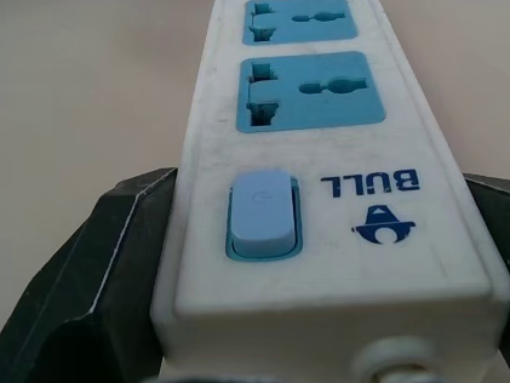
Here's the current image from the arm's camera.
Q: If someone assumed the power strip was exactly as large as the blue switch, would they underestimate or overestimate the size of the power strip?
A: underestimate
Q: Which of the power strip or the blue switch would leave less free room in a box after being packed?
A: the power strip
